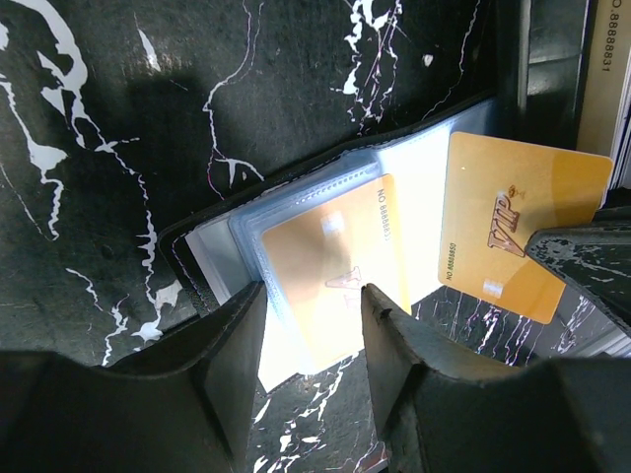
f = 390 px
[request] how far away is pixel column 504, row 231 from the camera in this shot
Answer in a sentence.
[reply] Relative to the camera, pixel column 504, row 231 sits at a depth of 159mm.
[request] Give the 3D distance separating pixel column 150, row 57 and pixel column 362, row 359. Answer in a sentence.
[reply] The segment joining pixel column 150, row 57 and pixel column 362, row 359 has a length of 182mm.
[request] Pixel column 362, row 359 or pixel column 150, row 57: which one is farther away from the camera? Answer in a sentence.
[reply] Seen from the camera, of pixel column 362, row 359 and pixel column 150, row 57 the further one is pixel column 362, row 359.
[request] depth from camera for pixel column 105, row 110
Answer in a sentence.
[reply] By my estimate, pixel column 105, row 110 is 103mm from the camera.
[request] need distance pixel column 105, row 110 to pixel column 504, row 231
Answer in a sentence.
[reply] The distance from pixel column 105, row 110 to pixel column 504, row 231 is 150mm.
